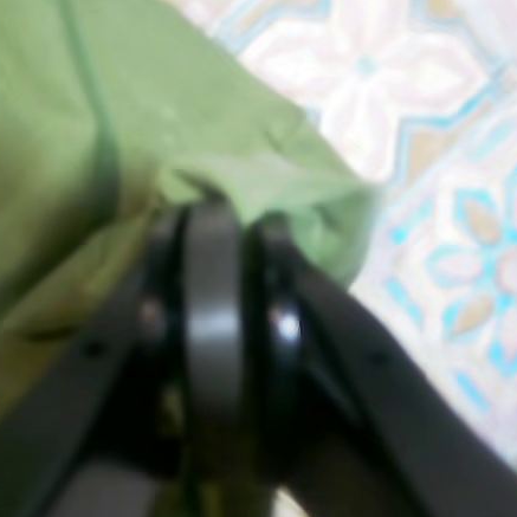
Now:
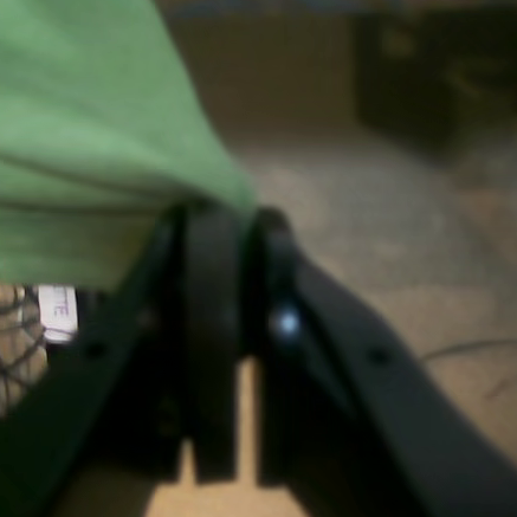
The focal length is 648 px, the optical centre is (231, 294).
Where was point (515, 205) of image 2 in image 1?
hidden
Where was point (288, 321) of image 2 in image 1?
on the gripper
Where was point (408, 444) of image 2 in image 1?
on the gripper
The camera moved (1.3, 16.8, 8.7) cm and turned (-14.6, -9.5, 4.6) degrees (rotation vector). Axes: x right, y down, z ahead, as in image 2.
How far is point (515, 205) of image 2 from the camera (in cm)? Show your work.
In image 1: hidden, so can't triangulate
Depth by eye: about 85.9 cm
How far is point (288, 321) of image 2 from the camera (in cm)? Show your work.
In image 1: it moves with the camera, so can't triangulate
Depth by eye: about 9.2 cm
